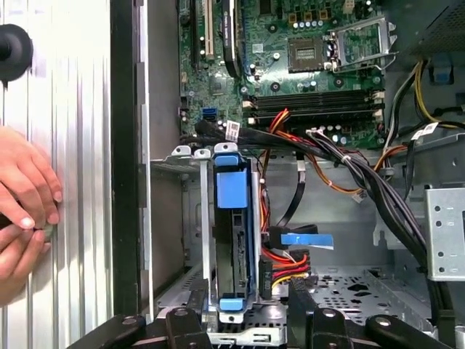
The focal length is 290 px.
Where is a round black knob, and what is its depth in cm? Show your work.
Pixel: (17, 50)
Endpoints: (16, 25), (16, 78)
Size in the image = 78 − 25 = 53 px
Real size ≈ 7.6 cm
Distance = focal length × real size ÷ size in the image = 290 × 7.6 ÷ 53 = 41.6 cm
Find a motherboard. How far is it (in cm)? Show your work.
Pixel: (257, 58)
Endpoints: (180, 74), (382, 74)
Size in the image = 382 − 180 = 202 px
Real size ≈ 24.4 cm
Distance = focal length × real size ÷ size in the image = 290 × 24.4 ÷ 202 = 35.0 cm
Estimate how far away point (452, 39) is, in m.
0.276
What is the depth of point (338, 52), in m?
0.337
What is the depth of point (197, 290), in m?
0.136
